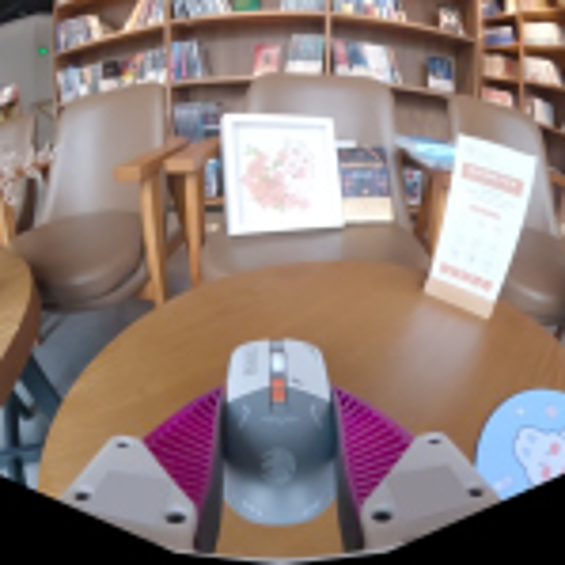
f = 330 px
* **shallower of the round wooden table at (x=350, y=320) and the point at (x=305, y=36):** The round wooden table at (x=350, y=320).
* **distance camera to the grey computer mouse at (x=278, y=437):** 4.8 inches.
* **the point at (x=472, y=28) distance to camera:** 47.2 inches.
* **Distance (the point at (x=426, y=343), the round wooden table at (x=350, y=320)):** 3.7 inches.
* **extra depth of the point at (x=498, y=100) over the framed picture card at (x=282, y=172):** 63.7 inches.
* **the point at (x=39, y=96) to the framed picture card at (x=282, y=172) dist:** 228.7 inches.
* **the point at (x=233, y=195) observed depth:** 29.5 inches.
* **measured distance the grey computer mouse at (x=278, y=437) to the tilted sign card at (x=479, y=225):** 14.2 inches.
